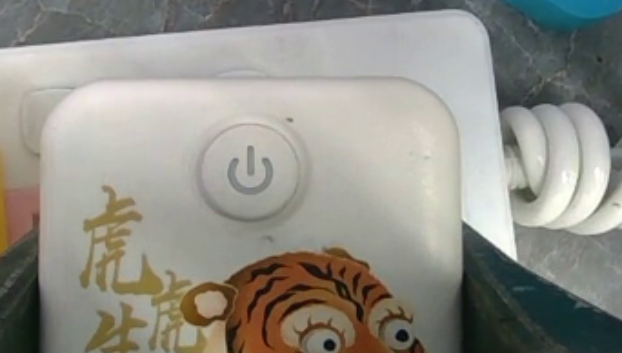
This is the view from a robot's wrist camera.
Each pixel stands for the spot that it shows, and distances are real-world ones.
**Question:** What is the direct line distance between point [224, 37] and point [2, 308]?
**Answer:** ~10.6 centimetres

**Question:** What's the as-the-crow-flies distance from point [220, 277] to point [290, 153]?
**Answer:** They're about 1.8 centimetres apart.

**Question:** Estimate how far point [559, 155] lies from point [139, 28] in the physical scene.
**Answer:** 11.2 centimetres

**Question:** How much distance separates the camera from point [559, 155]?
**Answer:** Somewhere near 19.6 centimetres.

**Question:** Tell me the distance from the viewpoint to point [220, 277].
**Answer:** 10.0 centimetres, roughly.

